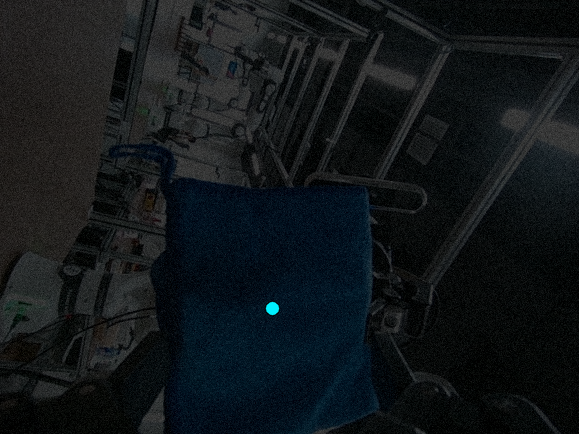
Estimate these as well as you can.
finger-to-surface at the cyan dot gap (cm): 2.1
